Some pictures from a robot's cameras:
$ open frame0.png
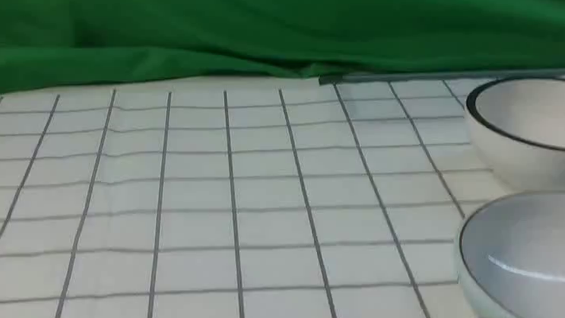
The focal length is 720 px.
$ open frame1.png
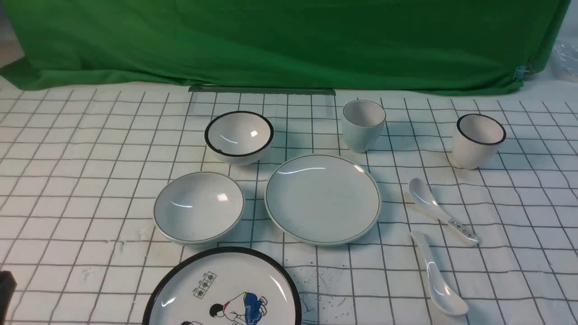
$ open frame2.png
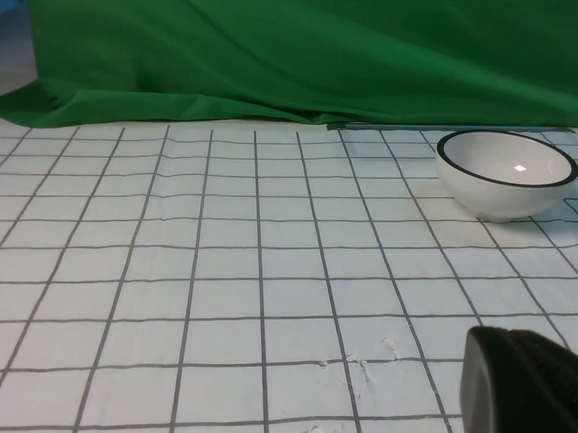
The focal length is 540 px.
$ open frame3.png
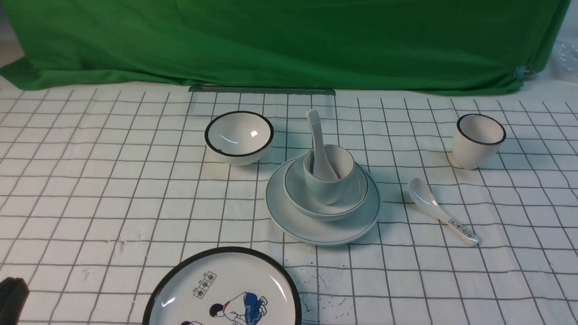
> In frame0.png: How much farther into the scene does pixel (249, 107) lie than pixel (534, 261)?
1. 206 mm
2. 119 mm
1
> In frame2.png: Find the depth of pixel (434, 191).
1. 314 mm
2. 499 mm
2
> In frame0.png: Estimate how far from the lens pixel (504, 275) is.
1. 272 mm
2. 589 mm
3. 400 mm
3
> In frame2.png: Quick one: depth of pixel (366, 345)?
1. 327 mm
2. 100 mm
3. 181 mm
1
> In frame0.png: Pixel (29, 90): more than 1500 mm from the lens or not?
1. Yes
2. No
2
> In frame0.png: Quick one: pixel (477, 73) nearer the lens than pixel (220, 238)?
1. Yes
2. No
2
